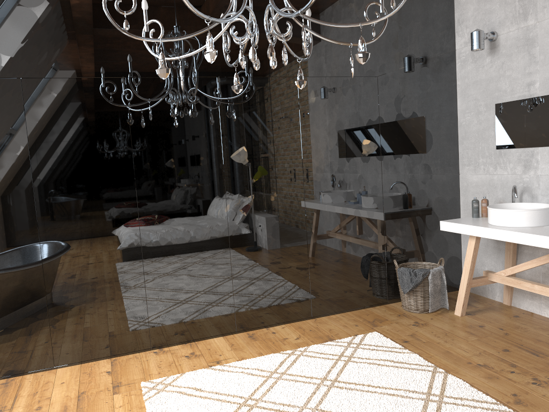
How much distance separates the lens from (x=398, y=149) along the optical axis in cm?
419

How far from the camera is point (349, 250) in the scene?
13.4 feet

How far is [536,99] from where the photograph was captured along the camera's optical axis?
358cm

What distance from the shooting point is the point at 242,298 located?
377 cm

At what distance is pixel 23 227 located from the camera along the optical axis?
3199mm

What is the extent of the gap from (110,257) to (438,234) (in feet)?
9.43

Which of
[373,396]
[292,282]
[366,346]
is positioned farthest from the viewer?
[292,282]

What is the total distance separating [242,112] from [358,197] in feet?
4.06

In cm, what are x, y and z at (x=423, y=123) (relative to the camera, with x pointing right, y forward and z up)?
(133, 426, 74)

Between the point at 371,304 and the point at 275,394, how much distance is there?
1.71 meters

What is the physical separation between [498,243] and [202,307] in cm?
255

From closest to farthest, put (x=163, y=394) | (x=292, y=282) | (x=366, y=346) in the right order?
(x=163, y=394)
(x=366, y=346)
(x=292, y=282)

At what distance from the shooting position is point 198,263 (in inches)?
143

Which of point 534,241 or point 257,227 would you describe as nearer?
point 534,241

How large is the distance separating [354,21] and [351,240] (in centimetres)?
184

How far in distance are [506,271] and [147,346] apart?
9.16 feet

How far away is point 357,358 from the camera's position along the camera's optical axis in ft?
10.3

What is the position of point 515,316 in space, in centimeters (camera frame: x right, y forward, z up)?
(190, 375, -87)

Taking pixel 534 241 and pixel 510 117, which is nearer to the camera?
pixel 534 241

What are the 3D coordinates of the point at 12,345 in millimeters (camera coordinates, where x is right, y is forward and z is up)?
(-1779, 3224, -943)

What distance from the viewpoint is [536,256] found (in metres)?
3.72

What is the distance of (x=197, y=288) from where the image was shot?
3.64 meters
